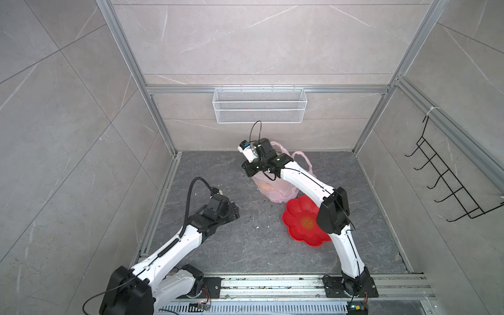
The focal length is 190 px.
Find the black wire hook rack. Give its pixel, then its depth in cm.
(441, 171), 71.1 cm
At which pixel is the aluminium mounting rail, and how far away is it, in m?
(390, 288), 0.765 m
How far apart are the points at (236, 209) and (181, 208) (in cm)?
37.2
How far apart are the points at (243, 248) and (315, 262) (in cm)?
31.5
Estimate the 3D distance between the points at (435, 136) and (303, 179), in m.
0.574
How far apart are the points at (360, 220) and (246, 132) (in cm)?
77.8
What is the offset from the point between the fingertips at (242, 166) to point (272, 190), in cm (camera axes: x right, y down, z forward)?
14.9, 12.6, 7.3
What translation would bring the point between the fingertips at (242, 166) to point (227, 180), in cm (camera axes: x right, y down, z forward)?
-9.9, 8.2, 17.3
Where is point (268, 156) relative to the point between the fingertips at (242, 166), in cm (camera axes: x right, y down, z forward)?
11.0, -3.6, -19.0
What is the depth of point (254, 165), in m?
0.796
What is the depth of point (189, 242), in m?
0.524
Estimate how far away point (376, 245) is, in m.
0.862
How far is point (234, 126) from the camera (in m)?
1.125
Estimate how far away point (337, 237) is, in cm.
59.3
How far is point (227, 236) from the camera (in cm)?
88.6
